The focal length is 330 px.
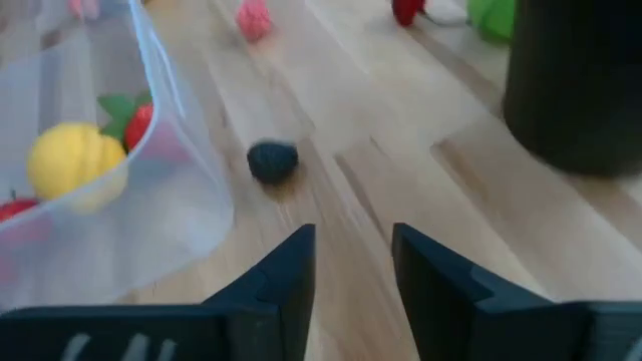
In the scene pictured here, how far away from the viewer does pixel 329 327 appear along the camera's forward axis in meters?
0.14

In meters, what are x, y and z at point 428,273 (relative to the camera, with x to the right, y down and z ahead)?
(0.024, 0.021, 0.076)

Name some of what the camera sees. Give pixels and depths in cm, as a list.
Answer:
- black pot (577, 81): 12.7 cm
- small dark berry (271, 159): 17.4 cm

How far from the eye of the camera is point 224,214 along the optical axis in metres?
0.18

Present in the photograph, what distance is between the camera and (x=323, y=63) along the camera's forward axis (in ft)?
0.75

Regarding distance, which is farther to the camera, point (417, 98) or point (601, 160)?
point (417, 98)

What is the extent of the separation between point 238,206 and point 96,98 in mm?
161

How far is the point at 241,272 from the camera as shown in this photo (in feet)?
0.53

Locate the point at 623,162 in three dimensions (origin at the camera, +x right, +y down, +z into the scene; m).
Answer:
(0.134, -0.009, 0.147)

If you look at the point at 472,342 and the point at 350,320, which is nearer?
the point at 472,342

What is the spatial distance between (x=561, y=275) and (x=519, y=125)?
0.07m

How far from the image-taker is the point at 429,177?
173mm

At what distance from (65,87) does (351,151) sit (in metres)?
0.24

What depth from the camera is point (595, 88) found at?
124 millimetres

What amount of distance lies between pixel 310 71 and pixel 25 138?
213 millimetres

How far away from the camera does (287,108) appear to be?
0.697 ft

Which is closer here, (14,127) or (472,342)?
(472,342)

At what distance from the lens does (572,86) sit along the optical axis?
13.0 centimetres
